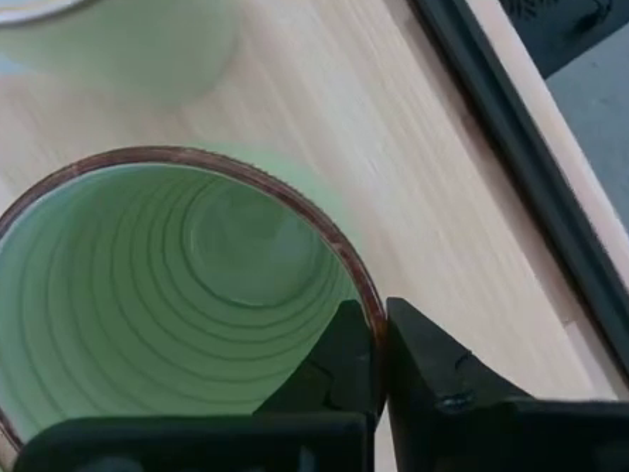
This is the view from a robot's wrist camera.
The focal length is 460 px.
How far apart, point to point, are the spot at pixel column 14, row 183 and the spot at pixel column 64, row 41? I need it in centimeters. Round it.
10 cm
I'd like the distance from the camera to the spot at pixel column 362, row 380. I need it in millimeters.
68 mm
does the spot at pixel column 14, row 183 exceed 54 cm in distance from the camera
no
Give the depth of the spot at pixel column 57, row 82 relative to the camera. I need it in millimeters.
217 mm
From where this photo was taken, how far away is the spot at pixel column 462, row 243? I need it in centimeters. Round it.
23 cm
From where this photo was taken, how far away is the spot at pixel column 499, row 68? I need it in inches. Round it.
9 in
